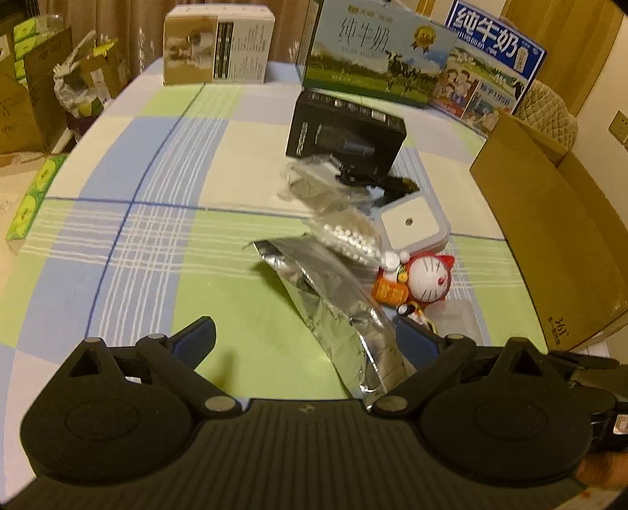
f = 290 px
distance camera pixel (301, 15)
Somewhere near 42.0 inches.

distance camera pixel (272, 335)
Somewhere near 8.5 inches.

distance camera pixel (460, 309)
Somewhere near 10.5 inches.

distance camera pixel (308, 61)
Somewhere near 17.6 inches.

